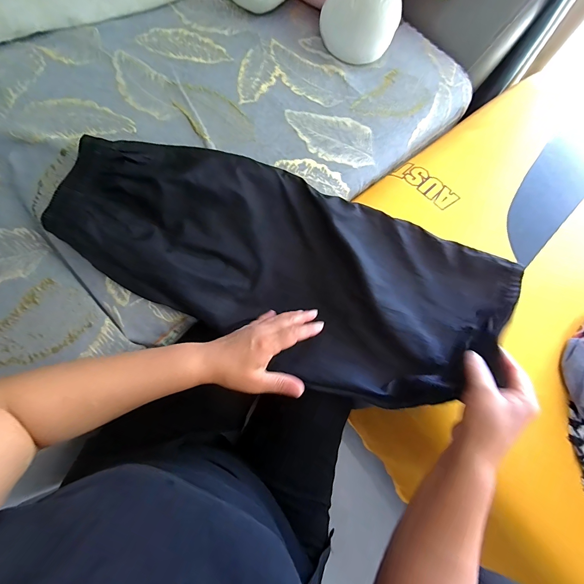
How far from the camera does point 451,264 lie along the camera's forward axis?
19.51 inches

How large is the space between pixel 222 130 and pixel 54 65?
12.42 inches

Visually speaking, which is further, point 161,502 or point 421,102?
point 421,102

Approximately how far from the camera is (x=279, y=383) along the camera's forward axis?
36.5 centimetres

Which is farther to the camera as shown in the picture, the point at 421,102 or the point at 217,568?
the point at 421,102

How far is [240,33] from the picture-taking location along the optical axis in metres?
0.586

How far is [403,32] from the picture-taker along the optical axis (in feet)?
2.170

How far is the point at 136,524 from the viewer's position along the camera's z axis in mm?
219

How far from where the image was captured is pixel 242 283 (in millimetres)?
467

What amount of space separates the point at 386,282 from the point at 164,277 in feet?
1.064

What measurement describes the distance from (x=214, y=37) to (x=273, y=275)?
0.473 m

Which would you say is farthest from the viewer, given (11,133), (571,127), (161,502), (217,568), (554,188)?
(571,127)

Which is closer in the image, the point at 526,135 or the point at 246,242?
the point at 246,242

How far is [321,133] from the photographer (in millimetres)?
542

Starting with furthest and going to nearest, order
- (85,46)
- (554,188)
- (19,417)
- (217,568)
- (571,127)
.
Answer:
(571,127), (554,188), (85,46), (19,417), (217,568)

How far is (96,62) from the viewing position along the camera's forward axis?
1.745ft

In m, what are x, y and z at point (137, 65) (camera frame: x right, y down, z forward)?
(-0.267, -0.391, 0.535)

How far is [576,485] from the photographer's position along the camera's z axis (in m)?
0.449

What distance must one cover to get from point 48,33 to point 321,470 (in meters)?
0.873

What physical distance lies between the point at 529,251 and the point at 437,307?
0.218 meters

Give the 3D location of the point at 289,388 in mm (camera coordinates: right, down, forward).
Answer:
(-2, 113, 365)

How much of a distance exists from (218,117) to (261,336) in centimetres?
38.6

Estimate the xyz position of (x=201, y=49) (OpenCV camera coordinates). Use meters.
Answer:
(-0.166, -0.444, 0.568)
